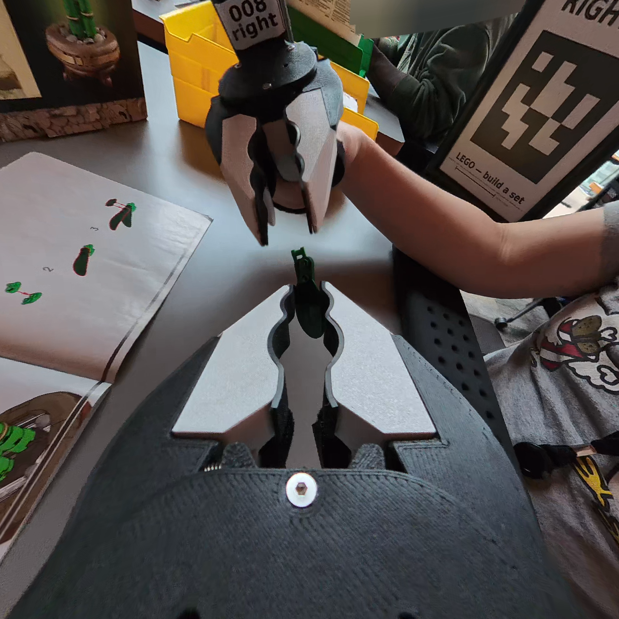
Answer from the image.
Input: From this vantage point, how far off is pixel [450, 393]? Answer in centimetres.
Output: 7.3
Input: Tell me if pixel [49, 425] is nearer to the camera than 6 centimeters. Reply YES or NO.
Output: NO
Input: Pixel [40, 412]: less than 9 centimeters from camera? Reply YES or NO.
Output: NO
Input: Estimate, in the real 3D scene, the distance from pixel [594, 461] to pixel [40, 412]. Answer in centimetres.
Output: 41.5
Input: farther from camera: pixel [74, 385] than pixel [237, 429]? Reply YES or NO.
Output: YES
